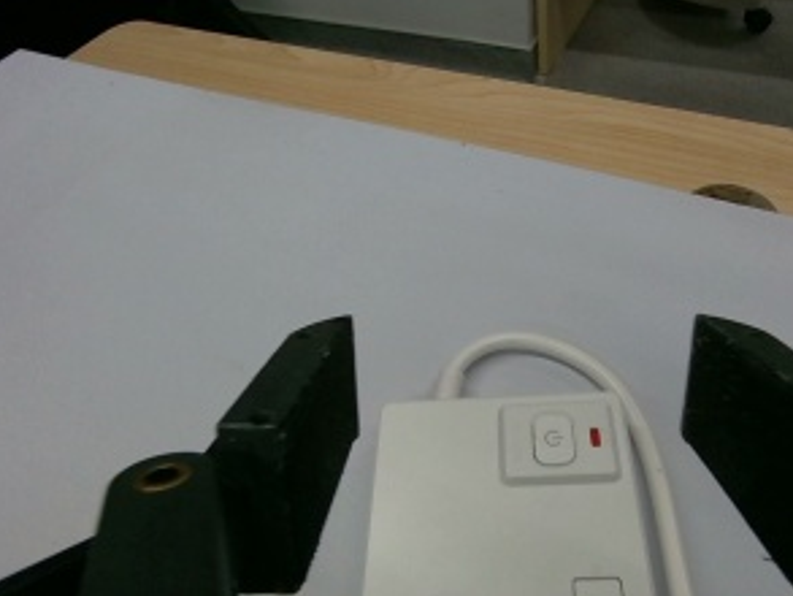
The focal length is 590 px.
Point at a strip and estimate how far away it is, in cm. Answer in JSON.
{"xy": [493, 548], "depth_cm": 17.8}
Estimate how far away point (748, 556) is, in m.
0.192
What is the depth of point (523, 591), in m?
0.170
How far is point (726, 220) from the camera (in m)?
0.283
